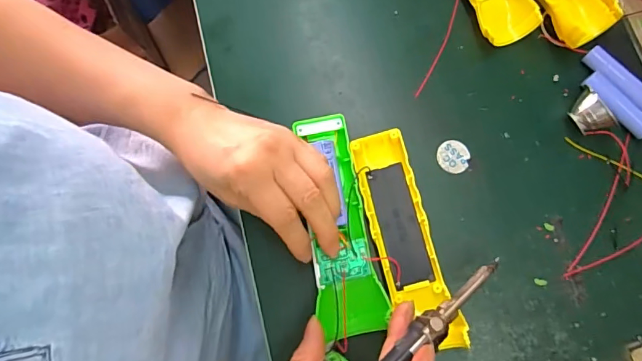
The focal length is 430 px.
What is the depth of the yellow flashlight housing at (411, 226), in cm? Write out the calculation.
Opposite edges: (368, 136), (442, 349)
Physical size ≈ 17.0 cm
Size in pixels = √((442 - 368)² + (349 - 136)²) = 225 px
Depth = focal length · physical size / size in pixels = 430 · 17.0 / 225 = 32.5 cm
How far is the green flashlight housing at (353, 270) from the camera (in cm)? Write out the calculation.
Opposite edges: (305, 118), (359, 334)
Physical size ≈ 16.7 cm
Size in pixels = √((359 - 305)² + (334 - 118)²) = 223 px
Depth = focal length · physical size / size in pixels = 430 · 16.7 / 223 = 32.2 cm
